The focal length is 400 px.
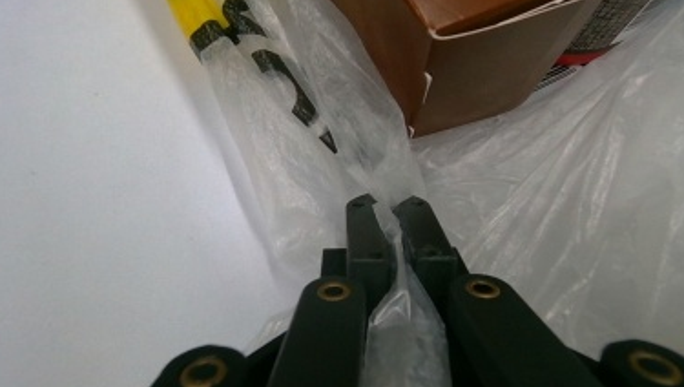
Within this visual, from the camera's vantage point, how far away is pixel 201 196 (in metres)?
0.120

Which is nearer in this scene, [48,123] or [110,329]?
[110,329]

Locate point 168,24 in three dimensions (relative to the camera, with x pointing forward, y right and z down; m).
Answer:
(0.142, -0.061, -0.060)

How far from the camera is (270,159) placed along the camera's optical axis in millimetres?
97

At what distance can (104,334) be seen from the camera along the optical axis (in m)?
0.107

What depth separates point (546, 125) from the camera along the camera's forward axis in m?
0.109

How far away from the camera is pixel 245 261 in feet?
0.373

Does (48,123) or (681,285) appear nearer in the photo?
(681,285)

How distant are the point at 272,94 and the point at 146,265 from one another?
6.2 cm

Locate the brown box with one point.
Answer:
[475, 42]

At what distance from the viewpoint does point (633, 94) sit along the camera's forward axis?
115 mm

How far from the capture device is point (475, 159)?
0.340 feet

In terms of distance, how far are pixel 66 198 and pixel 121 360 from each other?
0.169ft

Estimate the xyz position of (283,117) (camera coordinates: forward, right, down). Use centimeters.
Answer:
(9.6, -1.4, -1.8)

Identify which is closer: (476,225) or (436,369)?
(436,369)

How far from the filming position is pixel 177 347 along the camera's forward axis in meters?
0.106

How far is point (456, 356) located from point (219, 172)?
3.45 inches

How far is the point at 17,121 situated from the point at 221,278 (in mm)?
86
